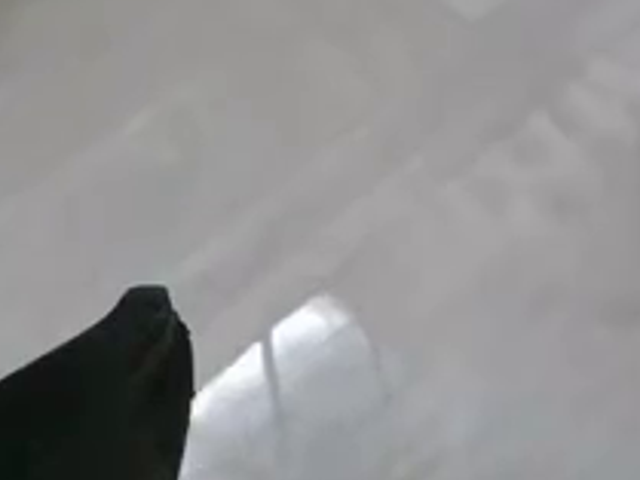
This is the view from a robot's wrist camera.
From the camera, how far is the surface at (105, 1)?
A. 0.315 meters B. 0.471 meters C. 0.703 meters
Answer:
A. 0.315 meters
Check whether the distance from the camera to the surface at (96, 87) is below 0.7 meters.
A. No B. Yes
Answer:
B. Yes
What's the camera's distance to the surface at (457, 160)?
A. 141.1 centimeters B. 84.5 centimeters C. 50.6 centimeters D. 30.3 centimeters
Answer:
D. 30.3 centimeters
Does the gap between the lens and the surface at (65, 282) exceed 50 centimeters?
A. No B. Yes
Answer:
A. No
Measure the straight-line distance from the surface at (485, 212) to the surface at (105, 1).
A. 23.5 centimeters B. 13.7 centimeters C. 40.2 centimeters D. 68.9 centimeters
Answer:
B. 13.7 centimeters
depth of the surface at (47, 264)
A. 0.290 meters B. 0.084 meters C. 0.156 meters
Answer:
A. 0.290 meters
